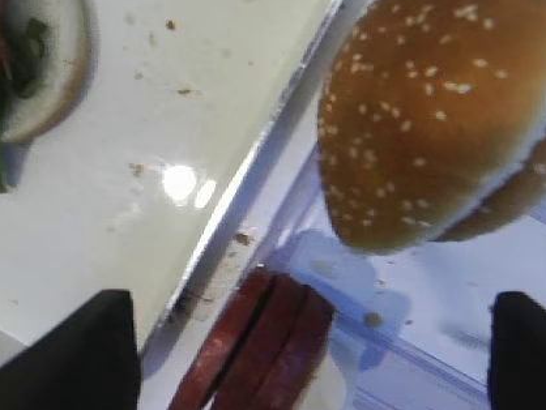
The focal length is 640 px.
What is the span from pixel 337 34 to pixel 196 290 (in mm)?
125

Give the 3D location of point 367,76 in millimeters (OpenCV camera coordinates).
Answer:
(25, -34, 164)

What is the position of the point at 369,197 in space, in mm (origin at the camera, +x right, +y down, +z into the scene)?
(24, -2, 161)

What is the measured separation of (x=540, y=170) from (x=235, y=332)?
0.369 feet

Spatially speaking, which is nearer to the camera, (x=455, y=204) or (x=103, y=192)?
(x=455, y=204)

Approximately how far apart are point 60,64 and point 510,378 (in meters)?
0.209

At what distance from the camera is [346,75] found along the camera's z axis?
6.86 inches

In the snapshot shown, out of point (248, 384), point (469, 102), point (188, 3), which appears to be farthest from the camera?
point (188, 3)

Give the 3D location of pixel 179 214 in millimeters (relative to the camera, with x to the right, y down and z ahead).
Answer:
(-39, 4, 274)

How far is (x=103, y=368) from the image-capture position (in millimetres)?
106

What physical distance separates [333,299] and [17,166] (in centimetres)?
14.7

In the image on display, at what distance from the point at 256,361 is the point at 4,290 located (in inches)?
5.47

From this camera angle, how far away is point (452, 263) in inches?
10.22

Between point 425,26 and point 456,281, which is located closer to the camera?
point 425,26

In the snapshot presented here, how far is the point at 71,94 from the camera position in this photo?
0.856 ft

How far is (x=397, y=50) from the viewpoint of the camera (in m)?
0.156

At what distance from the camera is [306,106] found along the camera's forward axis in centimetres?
25.7

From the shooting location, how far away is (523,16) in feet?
0.455

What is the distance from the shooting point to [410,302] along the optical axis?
0.875 feet

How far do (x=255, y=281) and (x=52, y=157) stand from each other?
0.362 feet

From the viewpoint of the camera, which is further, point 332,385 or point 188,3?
point 188,3

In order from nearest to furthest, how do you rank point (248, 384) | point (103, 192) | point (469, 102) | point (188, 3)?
point (469, 102), point (248, 384), point (188, 3), point (103, 192)

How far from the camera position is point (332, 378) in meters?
0.222
